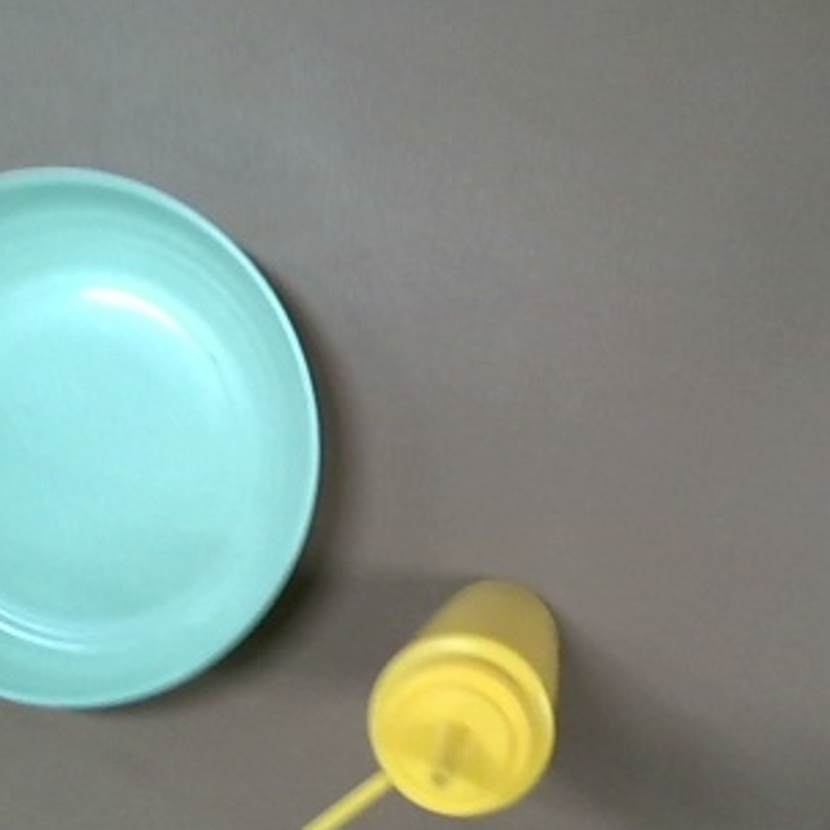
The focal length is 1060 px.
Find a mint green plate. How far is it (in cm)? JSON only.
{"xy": [61, 423], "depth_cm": 41.3}
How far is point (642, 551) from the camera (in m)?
0.403
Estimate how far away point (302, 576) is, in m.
0.415
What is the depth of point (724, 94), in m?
0.391
